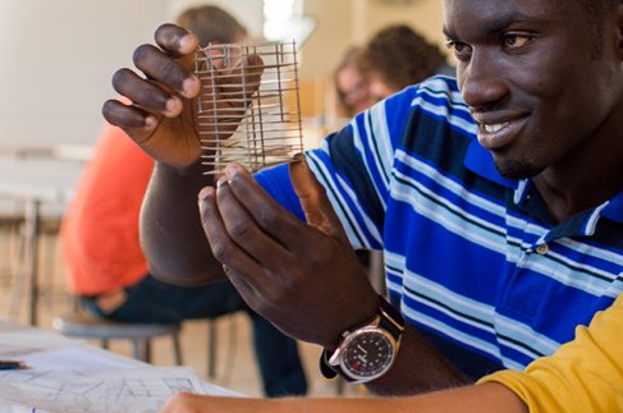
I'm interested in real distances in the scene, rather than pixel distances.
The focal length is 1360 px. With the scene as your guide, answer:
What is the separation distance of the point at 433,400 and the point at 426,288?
0.60m

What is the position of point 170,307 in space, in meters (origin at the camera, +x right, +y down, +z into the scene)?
(-0.38, 0.28, 3.80)

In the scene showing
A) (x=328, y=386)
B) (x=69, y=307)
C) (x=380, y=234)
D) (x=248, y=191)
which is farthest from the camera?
(x=69, y=307)

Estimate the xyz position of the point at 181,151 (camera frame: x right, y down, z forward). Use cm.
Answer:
(-16, -7, 170)

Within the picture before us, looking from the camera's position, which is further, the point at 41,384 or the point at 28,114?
the point at 28,114

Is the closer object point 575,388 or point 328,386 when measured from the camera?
point 575,388

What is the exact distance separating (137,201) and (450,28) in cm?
221

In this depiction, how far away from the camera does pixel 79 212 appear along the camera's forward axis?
381cm

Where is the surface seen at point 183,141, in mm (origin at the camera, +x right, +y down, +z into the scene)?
(-156, -80, 1695)

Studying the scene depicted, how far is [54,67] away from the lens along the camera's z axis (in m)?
7.43

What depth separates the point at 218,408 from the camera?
1.05 meters

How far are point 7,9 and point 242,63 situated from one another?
6033 mm

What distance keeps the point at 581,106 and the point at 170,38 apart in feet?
1.58

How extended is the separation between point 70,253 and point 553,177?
2.35 metres

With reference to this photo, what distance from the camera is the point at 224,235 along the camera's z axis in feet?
4.67

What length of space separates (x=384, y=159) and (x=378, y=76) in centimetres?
247

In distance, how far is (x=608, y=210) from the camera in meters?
1.58

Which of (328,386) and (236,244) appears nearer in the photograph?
(236,244)

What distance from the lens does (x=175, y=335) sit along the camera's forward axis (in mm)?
4008

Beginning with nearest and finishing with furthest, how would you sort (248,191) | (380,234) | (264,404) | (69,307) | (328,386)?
1. (264,404)
2. (248,191)
3. (380,234)
4. (328,386)
5. (69,307)

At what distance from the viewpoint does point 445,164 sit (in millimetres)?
1764

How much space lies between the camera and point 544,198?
1678mm

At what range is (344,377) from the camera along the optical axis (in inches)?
60.9
